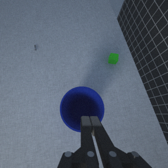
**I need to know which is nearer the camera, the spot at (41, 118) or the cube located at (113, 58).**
The spot at (41, 118).

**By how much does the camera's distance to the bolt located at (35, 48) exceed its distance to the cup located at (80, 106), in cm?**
5.0 cm.

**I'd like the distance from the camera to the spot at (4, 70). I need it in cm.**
30.3 cm.

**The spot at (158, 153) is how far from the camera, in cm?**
26.0 cm.

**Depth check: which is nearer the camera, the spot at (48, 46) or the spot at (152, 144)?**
The spot at (152, 144).

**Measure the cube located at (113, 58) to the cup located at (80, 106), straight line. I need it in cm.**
18.1 cm.

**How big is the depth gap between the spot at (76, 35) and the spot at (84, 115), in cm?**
9.1 cm.

